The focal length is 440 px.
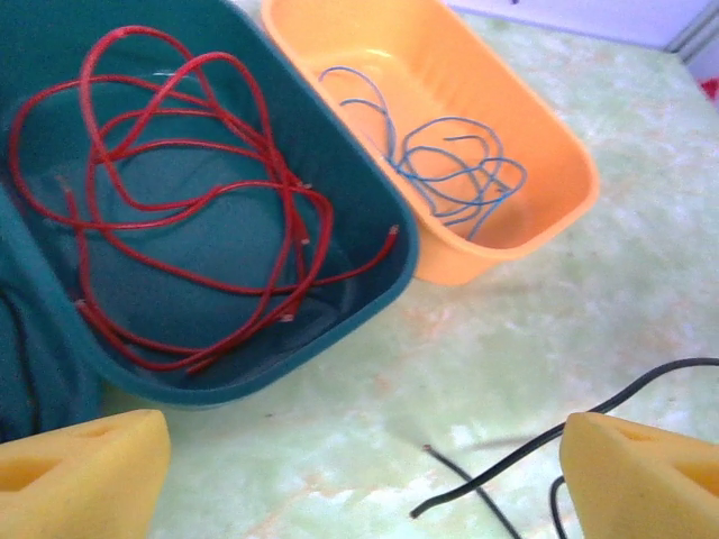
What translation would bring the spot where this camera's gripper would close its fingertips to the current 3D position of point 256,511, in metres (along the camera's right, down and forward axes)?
(-0.049, 0.084, 0.111)

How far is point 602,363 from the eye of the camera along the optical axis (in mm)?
313

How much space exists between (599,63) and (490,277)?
38.8 centimetres

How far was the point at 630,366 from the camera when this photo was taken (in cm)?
32.0

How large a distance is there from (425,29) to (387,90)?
0.183 feet

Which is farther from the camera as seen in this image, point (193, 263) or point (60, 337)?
point (193, 263)

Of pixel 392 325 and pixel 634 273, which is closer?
pixel 392 325

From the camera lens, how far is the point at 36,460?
71 mm

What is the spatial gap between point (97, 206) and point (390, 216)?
0.544ft

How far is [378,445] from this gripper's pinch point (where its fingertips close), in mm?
157

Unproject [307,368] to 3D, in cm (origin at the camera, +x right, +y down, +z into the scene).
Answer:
(-2.9, 5.6, 24.6)

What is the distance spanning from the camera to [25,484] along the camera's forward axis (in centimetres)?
6.8

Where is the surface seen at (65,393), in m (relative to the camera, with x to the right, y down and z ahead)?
(-0.135, 0.057, 0.201)

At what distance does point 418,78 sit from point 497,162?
0.338 feet

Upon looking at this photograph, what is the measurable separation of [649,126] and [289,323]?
0.488 meters

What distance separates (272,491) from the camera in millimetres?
212

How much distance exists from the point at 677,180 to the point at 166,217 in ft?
1.634

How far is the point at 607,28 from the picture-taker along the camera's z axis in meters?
0.600

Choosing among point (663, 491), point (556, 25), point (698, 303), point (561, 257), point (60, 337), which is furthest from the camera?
point (556, 25)

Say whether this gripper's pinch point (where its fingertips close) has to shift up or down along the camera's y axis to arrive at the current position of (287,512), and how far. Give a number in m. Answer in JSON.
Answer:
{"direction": "down", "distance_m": 0.087}

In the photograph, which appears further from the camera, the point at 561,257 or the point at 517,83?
the point at 561,257

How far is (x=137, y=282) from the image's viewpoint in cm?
23.5

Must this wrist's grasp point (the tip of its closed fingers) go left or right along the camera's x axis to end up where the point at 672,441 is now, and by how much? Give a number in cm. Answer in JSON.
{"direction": "right", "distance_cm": 5.2}

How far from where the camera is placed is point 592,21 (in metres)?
0.586

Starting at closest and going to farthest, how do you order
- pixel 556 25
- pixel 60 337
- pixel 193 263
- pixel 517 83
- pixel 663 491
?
pixel 663 491, pixel 60 337, pixel 193 263, pixel 517 83, pixel 556 25

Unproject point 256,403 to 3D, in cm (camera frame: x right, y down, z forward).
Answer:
(-5.3, 7.0, 22.9)

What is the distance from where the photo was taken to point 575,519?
0.252 metres
